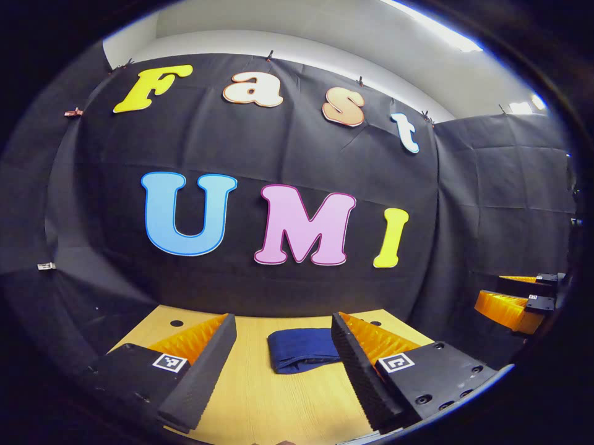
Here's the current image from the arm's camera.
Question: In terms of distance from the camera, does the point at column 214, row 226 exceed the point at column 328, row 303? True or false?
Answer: false

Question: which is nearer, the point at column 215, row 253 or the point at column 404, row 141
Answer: The closer one is the point at column 215, row 253.

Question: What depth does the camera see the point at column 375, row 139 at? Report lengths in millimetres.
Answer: About 693 millimetres from the camera.

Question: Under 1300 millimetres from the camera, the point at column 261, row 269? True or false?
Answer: true

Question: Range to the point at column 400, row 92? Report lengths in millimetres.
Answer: 747 millimetres, roughly.

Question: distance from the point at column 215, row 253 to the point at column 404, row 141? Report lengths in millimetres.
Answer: The distance is about 925 millimetres.

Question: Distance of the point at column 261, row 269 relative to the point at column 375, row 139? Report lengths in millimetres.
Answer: ~712 millimetres

